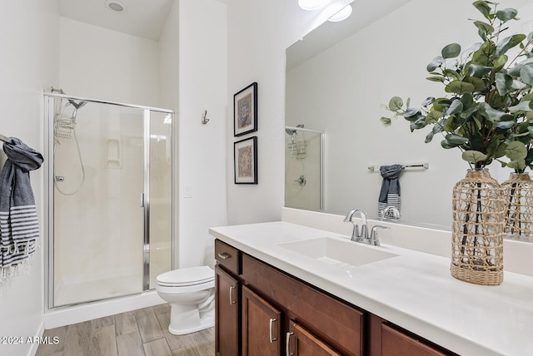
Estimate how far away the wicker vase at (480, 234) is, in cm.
78.9
